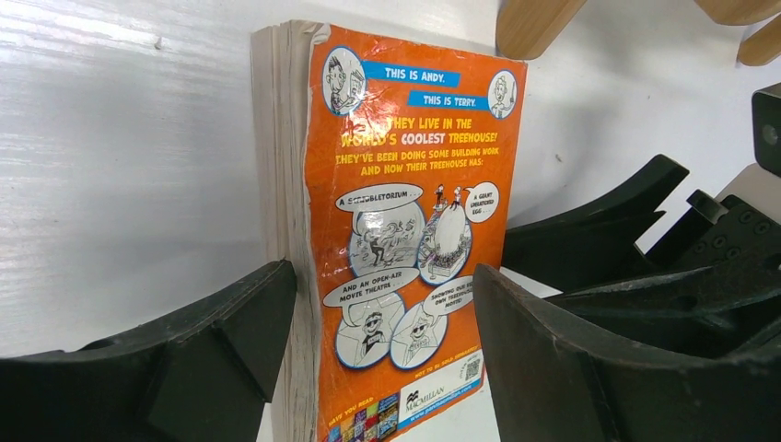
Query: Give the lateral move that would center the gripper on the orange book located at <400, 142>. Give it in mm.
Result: 6mm to the right.
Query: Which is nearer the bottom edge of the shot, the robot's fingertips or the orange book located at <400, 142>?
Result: The robot's fingertips.
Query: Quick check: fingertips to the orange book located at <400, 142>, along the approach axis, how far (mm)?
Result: 44mm.
